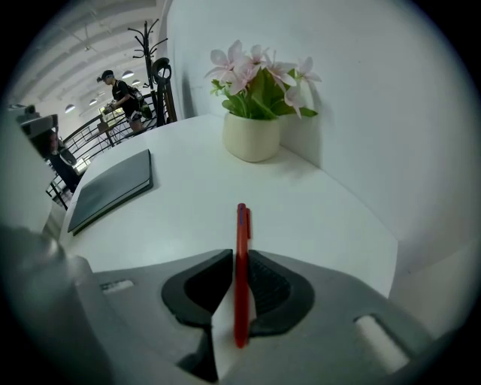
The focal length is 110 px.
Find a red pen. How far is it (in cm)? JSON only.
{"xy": [241, 285], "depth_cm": 9.3}
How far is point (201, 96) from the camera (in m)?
0.54
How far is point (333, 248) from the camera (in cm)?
11.0
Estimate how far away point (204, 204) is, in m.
0.15
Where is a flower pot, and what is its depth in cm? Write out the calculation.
Position in the image: (251, 139)
Opposite edges: (247, 161), (253, 119)
Apparent size = √((253 - 247)² + (161 - 119)²) = 42 px
True size ≈ 7.6 cm
Distance from the camera = focal length × true size / apparent size = 110 × 7.6 / 42 = 19.9 cm
